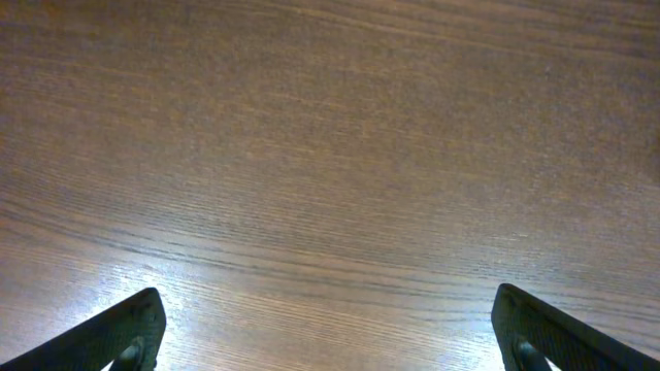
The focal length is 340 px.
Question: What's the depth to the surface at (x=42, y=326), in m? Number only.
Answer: 0.25

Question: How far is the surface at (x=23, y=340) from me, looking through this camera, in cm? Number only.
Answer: 25

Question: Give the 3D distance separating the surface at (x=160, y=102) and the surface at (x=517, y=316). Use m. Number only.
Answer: 0.22

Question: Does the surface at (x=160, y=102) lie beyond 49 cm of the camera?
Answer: no

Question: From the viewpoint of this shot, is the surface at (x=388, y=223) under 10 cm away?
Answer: no

